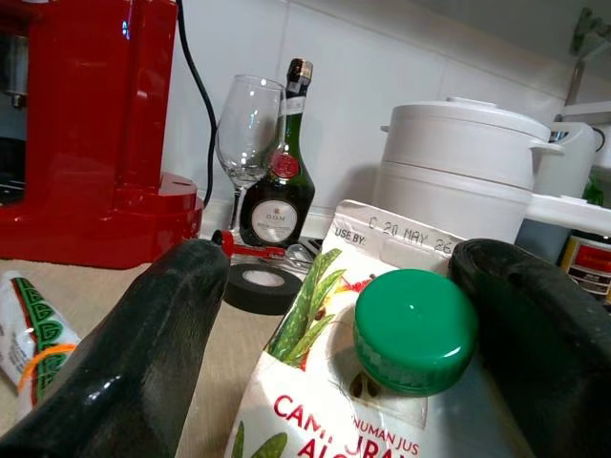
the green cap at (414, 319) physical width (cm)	2.3
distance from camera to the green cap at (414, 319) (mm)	78
